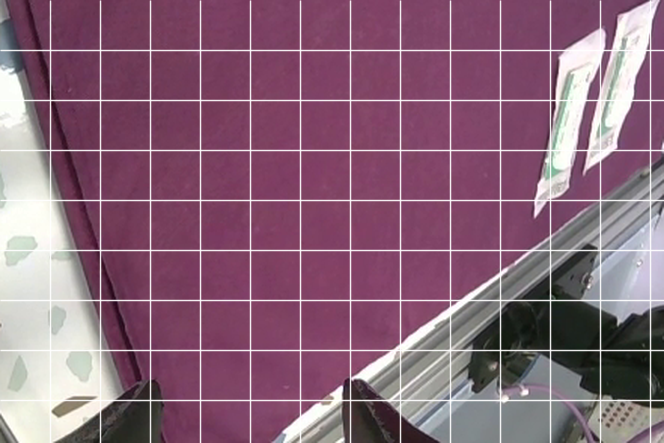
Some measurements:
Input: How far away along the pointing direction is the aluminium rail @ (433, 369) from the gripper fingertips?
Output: ~18.7 centimeters
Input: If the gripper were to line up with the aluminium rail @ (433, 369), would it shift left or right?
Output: right
